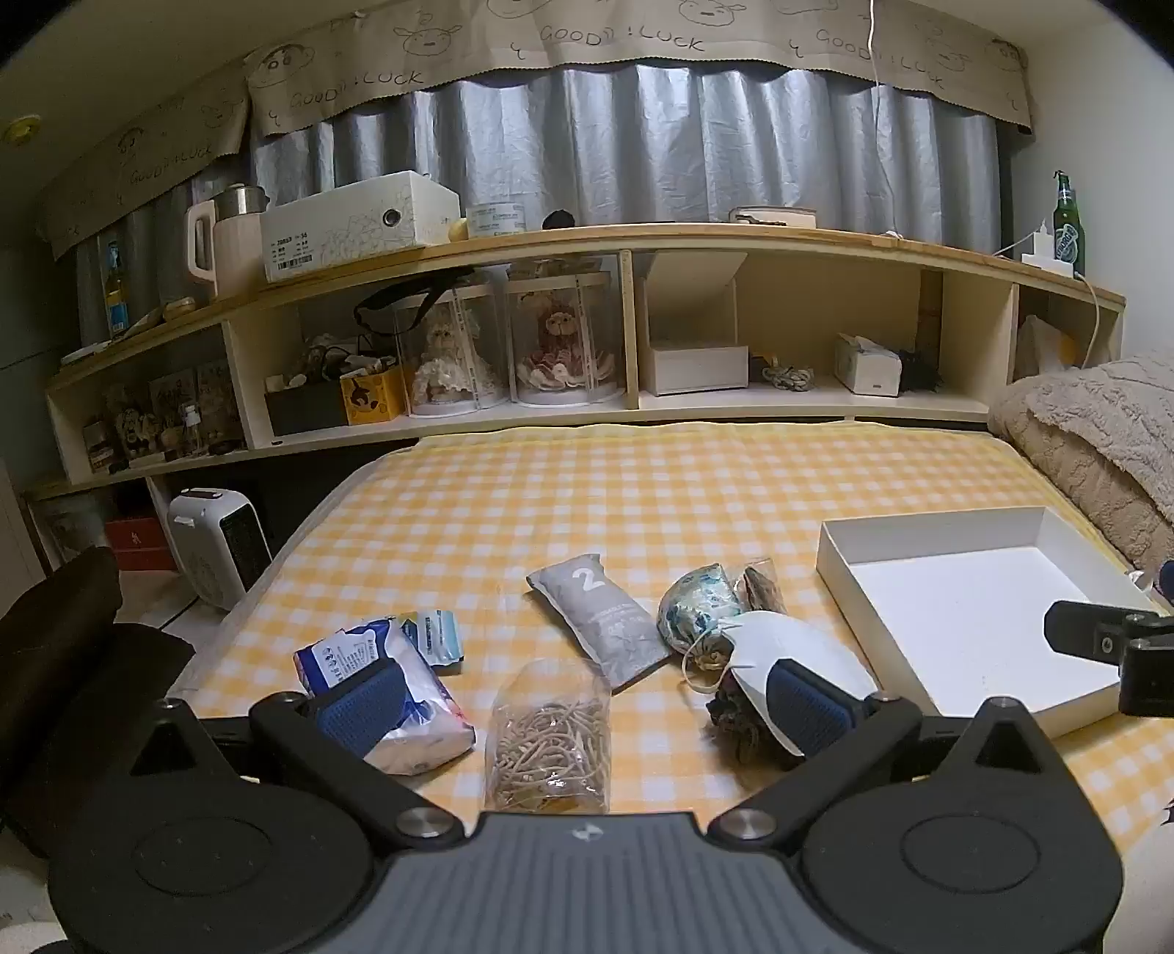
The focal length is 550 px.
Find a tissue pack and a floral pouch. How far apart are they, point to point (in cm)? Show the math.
Tissue pack: pixel (431, 732), depth ~ 32.1 cm
Floral pouch: pixel (698, 602), depth ~ 42.3 cm
Offset in the image plane ~ 19.9 cm
Depth offset = 42.3 - 32.1 = 10.2 cm
Straight-line distance = sqrt(offset in the image plane**2 + depth offset**2) = sqrt(19.9**2 + 10.2**2) = 22.4 cm
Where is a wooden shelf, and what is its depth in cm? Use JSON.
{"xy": [630, 330], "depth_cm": 78.9}
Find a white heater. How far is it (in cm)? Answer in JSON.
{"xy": [213, 544], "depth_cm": 76.8}
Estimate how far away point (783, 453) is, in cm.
73.1
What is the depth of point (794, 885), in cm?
4.8
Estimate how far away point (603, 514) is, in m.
0.623
